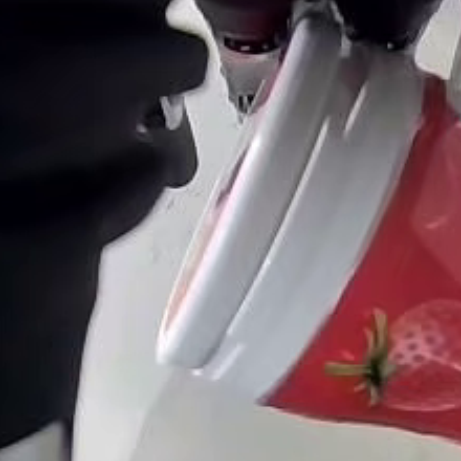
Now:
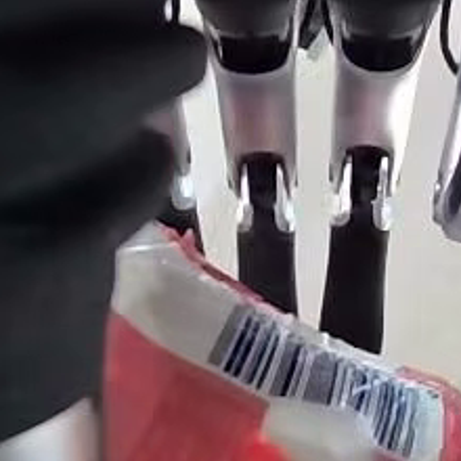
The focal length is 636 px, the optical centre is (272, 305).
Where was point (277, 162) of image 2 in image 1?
moved
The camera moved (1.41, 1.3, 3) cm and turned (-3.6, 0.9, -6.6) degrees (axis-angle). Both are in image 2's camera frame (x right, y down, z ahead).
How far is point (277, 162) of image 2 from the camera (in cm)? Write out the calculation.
In image 1: it moved, so can't triangulate
Depth ≈ 15.7 cm
